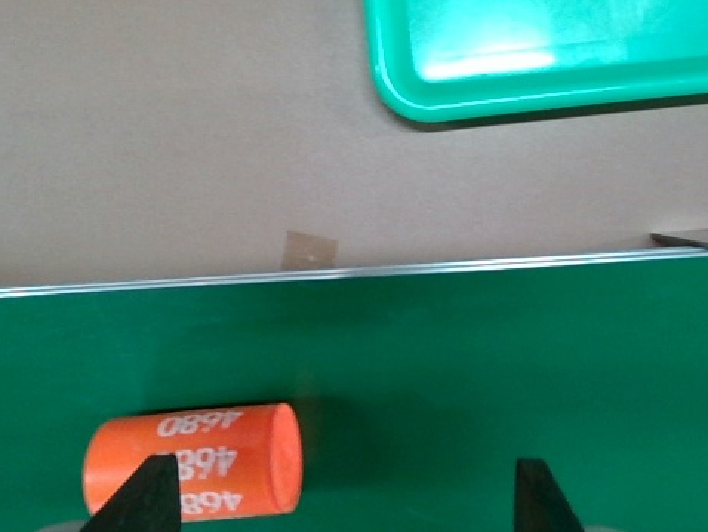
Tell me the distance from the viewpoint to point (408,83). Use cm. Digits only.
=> 29.1
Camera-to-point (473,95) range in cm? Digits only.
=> 28.6
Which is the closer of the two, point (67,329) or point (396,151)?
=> point (67,329)
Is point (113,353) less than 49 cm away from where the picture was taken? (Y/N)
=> Y
